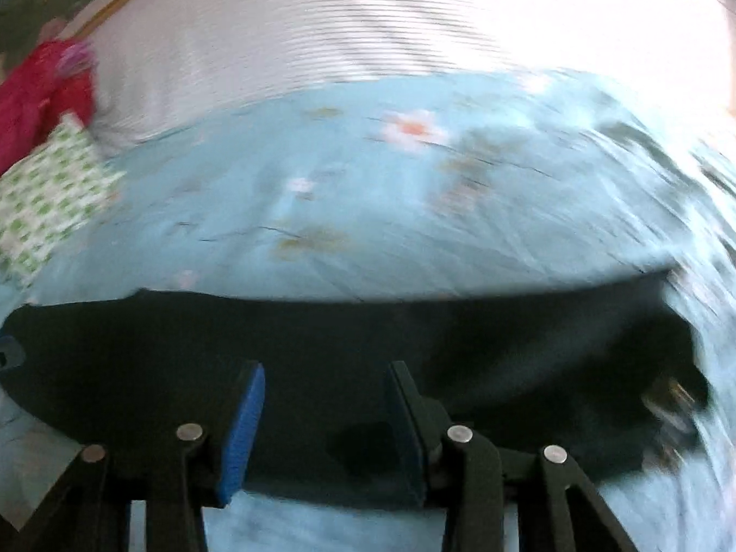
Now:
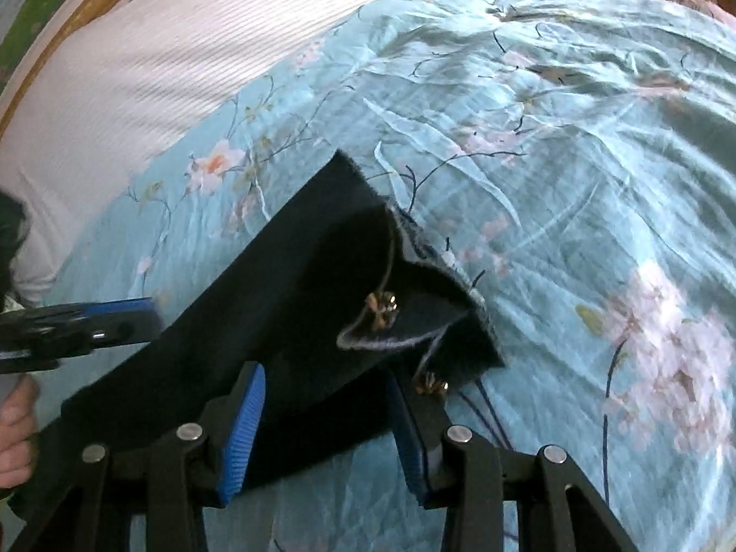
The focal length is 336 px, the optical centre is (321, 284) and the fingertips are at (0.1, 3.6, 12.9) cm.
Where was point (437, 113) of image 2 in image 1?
[673, 242]
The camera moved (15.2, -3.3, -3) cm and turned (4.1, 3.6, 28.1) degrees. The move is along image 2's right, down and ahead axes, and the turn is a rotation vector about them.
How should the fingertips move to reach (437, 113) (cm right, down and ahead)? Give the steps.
In image 1: (673, 242)
Lens distortion: too large to triangulate
Depth ≈ 23.1 cm
Right of the camera ≈ 9.3 cm
Down from the camera ≈ -13.6 cm
From the fingertips = (right, down, depth) − fingertips = (9.3, -13.6, 23.1) − (0.1, 3.6, 12.9) = (9.2, -17.2, 10.2) cm
Between the fingers? no
